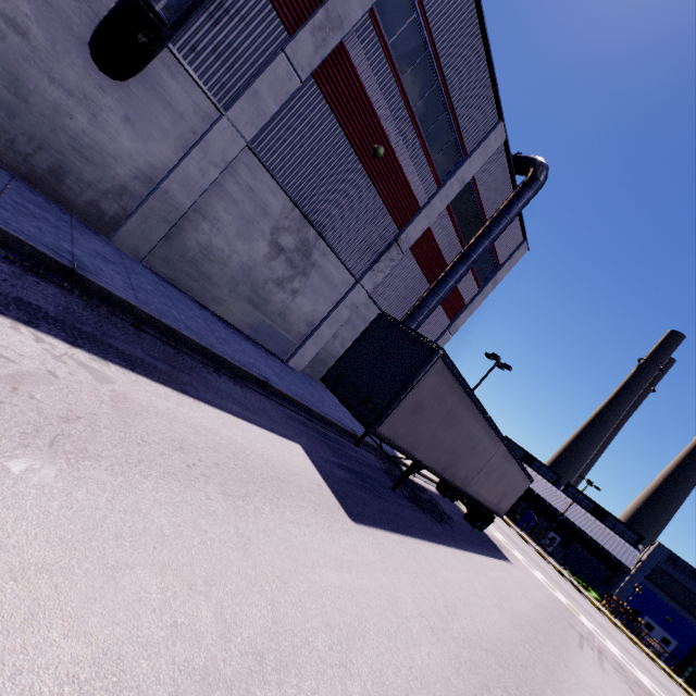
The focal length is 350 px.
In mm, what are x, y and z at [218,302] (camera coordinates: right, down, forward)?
(-4761, -1654, 12750)

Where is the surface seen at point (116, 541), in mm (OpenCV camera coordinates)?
(-1811, 1512, 2727)

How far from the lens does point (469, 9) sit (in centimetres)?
1280

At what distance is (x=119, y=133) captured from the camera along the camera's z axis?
9.08 m

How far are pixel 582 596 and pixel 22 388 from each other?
4464 centimetres

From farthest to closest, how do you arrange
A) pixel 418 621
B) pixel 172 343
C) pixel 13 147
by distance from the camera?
pixel 13 147
pixel 172 343
pixel 418 621

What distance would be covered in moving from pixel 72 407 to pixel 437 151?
1628 cm

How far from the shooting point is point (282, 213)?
1252cm

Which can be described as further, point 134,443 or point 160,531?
point 134,443

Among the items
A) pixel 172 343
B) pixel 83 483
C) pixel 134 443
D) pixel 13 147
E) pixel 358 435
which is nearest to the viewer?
pixel 83 483

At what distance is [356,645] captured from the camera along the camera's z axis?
3760 millimetres

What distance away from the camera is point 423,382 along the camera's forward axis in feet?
29.7

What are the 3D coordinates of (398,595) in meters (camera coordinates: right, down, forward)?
(0.79, 3.88, 5.46)

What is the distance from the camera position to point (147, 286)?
8.81 meters

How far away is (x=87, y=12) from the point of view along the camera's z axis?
309 inches

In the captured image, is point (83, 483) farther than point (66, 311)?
No

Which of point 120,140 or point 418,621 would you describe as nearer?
point 418,621

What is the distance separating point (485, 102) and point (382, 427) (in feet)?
49.7

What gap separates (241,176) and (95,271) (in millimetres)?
6133

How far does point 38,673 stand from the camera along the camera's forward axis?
179 centimetres

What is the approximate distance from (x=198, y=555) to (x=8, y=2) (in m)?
11.4

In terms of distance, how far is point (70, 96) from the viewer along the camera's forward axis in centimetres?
829

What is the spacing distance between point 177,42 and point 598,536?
6290 cm
